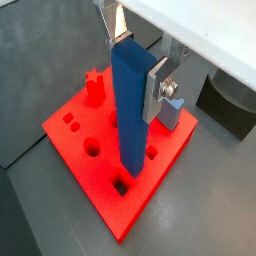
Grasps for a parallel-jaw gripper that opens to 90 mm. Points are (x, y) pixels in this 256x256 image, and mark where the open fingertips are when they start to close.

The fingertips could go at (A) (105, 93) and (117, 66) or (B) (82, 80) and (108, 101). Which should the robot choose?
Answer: B

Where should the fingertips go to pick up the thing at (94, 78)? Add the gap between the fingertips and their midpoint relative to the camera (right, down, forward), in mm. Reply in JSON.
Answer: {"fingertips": [[82, 93], [109, 86]], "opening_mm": 58, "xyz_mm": [-62, -63, 335]}

